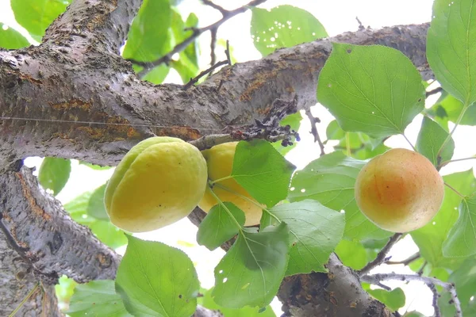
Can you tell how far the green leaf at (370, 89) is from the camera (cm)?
It's 32.5 centimeters away.
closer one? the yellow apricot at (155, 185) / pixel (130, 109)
The yellow apricot at (155, 185), it seems.
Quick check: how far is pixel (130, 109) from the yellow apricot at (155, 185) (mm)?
The distance is about 57 millimeters.
